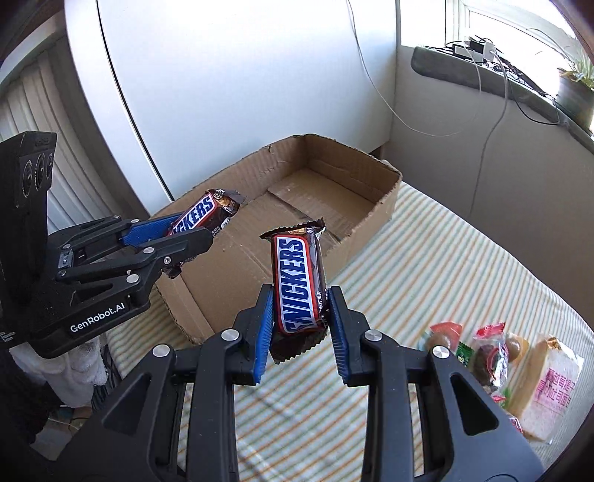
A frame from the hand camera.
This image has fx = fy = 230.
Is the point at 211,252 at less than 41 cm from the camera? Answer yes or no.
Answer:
yes
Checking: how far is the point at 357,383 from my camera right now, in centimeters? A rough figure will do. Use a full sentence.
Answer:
From the viewpoint of this photo, the point at 357,383 is 6 cm away.
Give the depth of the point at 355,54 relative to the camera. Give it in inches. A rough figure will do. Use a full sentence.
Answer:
The camera sees the point at 355,54 at a depth of 14 in.
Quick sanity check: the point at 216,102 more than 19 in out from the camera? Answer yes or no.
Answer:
no
